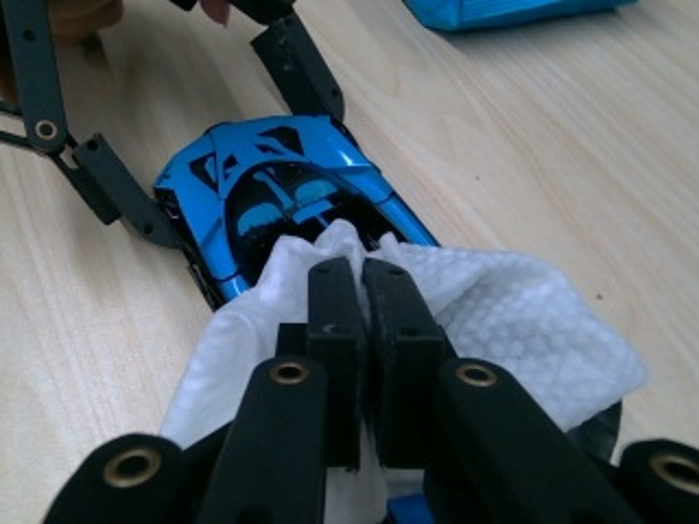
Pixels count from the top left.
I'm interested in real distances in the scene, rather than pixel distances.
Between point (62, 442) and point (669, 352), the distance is 18 cm.
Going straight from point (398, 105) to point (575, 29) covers 11 cm.
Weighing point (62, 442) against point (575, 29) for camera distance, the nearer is point (62, 442).
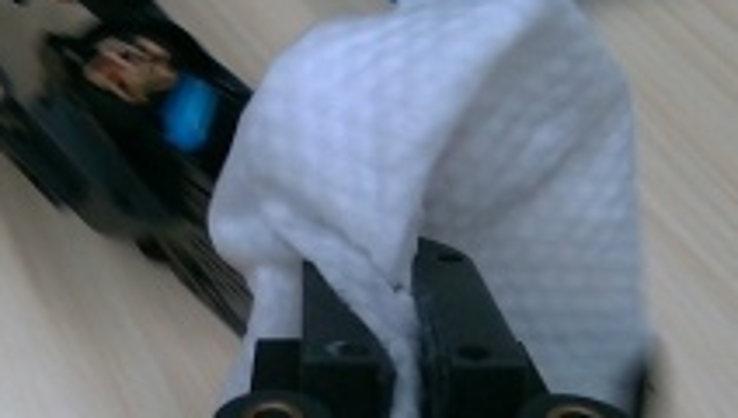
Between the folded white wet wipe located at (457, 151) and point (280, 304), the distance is 3 cm.
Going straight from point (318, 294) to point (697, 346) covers 15 cm.
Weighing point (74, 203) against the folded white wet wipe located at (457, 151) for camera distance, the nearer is the folded white wet wipe located at (457, 151).
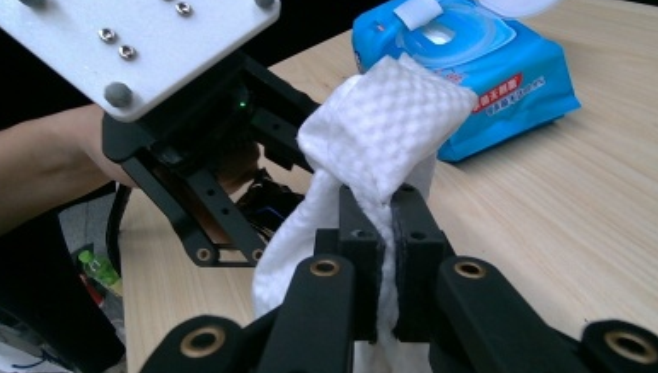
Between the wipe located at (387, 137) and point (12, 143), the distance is 24 cm.
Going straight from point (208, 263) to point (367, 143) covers 10 cm.
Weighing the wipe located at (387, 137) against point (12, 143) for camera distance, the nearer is the wipe located at (387, 137).
